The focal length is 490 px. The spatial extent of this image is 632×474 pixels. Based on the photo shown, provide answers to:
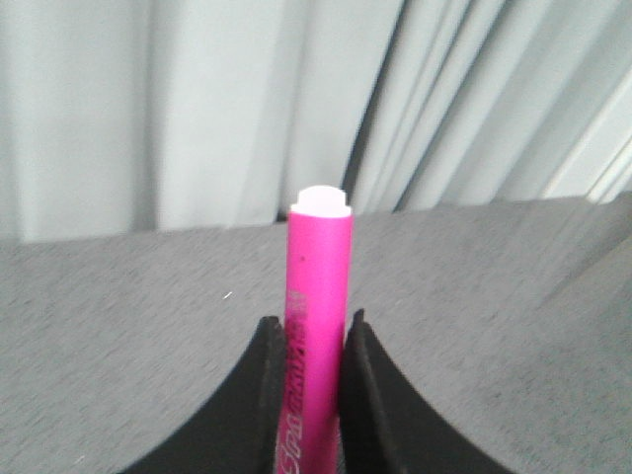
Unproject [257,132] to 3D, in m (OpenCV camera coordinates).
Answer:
(-0.053, -0.075, 0.434)

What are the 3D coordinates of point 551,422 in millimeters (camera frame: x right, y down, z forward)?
(205, 179, 429)

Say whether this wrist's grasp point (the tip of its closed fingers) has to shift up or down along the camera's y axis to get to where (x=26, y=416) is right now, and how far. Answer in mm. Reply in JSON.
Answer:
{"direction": "down", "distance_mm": 93}

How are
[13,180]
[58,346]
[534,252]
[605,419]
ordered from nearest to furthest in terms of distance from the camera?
[58,346] → [13,180] → [605,419] → [534,252]

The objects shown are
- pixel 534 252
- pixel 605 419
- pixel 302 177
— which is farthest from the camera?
pixel 534 252

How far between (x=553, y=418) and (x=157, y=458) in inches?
18.11

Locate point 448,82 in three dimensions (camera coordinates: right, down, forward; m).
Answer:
(0.151, -0.154, 0.557)

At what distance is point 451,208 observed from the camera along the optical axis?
675 millimetres

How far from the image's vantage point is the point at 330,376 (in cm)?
11.1

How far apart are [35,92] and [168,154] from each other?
118 mm

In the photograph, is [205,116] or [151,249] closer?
[205,116]

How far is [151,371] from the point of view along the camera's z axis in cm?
35.7

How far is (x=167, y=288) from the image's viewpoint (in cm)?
42.0

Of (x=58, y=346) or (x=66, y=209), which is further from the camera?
(x=66, y=209)

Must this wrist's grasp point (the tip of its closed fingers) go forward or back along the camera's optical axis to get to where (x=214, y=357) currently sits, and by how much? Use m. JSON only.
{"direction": "forward", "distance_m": 0.265}

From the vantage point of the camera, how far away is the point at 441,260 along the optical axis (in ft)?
1.878

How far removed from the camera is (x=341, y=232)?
0.356 feet

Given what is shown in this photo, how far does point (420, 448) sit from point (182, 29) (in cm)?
36.7

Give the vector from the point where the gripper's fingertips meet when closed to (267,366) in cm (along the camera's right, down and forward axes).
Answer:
(-0.9, -0.6, -2.8)

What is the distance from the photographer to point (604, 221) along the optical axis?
0.790 meters

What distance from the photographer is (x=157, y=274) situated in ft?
1.411

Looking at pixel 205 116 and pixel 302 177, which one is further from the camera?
pixel 302 177

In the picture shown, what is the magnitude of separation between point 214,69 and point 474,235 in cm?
40.4

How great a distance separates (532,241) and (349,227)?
2.067ft

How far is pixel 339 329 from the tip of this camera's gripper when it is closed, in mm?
10

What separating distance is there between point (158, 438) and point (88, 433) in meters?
0.043

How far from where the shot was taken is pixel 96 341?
1.195ft
